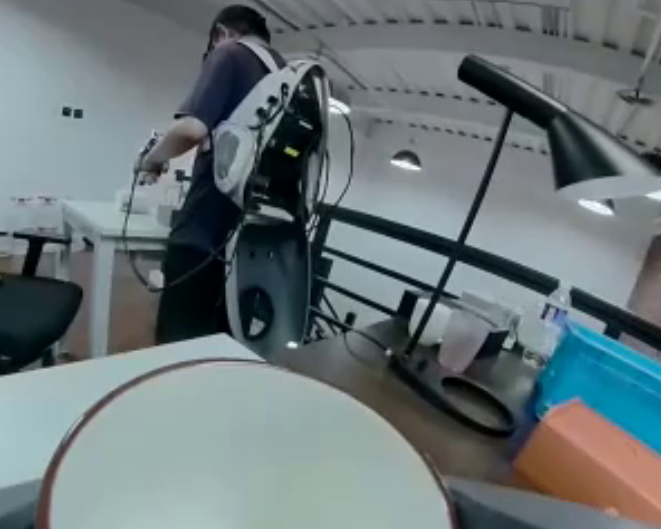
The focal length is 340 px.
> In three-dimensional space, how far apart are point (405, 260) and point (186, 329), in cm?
Approximately 396.7 cm.
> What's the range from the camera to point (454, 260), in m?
The camera is 0.512 m from point (454, 260).
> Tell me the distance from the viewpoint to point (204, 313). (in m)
It's roughly 0.968 m from the lens.
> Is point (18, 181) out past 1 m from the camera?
Yes.
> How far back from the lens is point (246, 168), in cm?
Approximately 80.7 cm.
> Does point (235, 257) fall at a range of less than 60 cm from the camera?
No.
